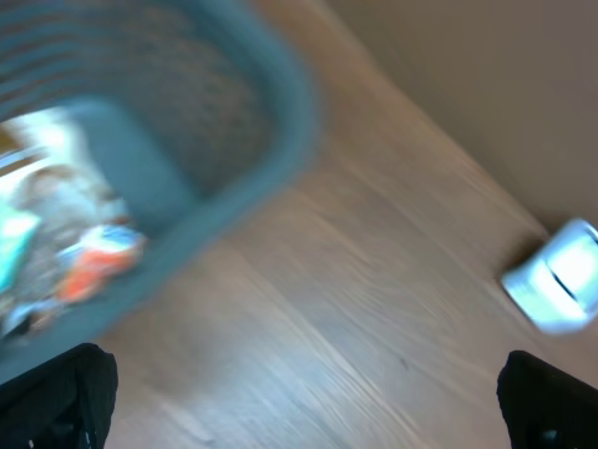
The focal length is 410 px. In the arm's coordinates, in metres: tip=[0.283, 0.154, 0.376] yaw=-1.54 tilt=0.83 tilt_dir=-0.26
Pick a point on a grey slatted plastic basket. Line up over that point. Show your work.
Grey slatted plastic basket: pixel (180, 82)
Where the gripper would land: (198, 364)
Error right in the image ≈ -0.046 m
Error up in the image ≈ 0.224 m
Image right, in the arm's axes = (cos(yaw), sin(yaw)) = (cos(-1.54), sin(-1.54)) = (0.031, -1.000)
Image up, in the arm's axes = (-sin(yaw), cos(yaw)) = (1.000, 0.031)
Move = error right × image right + error up × image up = -0.046 × (0.031, -1.000) + 0.224 × (1.000, 0.031) = (0.223, 0.053) m
Target = tip + move = (0.283, 0.154) + (0.223, 0.053) = (0.506, 0.207) m
Distance to move = √(0.223² + 0.053²) = 0.229 m
Lined up already (within 0.02 m)? 0.229 ≥ 0.02, so no
